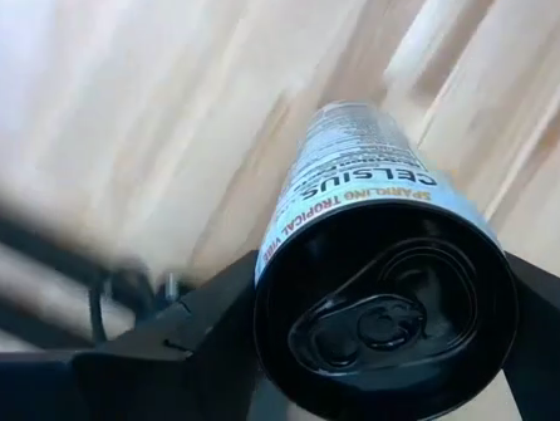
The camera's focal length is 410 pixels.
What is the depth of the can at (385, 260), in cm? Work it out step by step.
True span ≈ 5.2 cm
Opposite edges: (258, 260), (506, 260)
Span in the image = 506 − 258 = 248 px
Distance = focal length × true span ÷ span in the image = 410 × 5.2 ÷ 248 = 8.6 cm
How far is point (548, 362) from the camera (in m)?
0.074
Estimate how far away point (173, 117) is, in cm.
28.9
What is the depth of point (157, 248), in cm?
29.9
